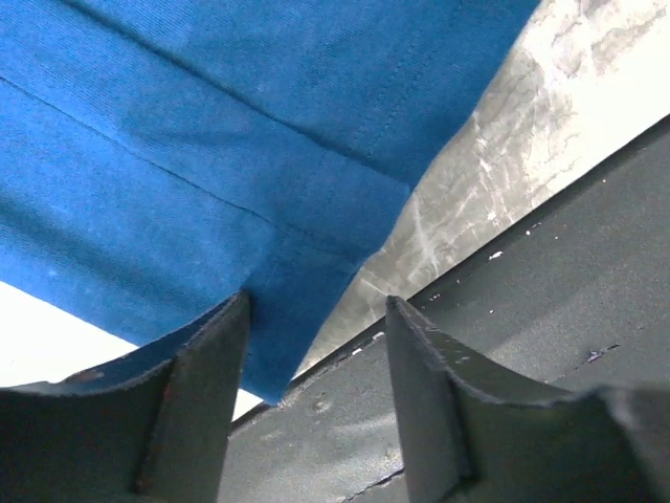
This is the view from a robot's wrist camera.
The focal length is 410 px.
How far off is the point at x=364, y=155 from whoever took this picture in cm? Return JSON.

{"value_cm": 13.0}

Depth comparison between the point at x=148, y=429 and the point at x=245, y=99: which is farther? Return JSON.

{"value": "point at x=245, y=99"}

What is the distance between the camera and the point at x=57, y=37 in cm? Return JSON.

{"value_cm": 11.5}

